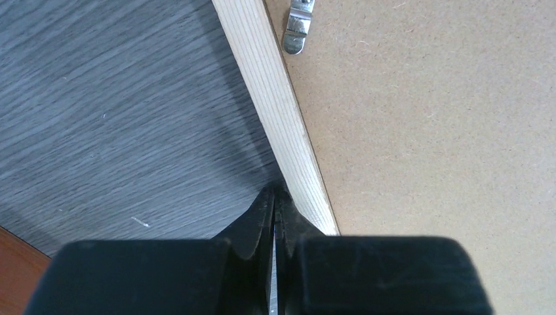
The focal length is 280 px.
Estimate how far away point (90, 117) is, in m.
0.122
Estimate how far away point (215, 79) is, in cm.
11.7
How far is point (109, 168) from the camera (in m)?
0.136
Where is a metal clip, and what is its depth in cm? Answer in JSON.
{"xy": [301, 25], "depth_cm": 10.1}
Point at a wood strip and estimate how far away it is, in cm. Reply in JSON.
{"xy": [242, 13], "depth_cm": 9.5}
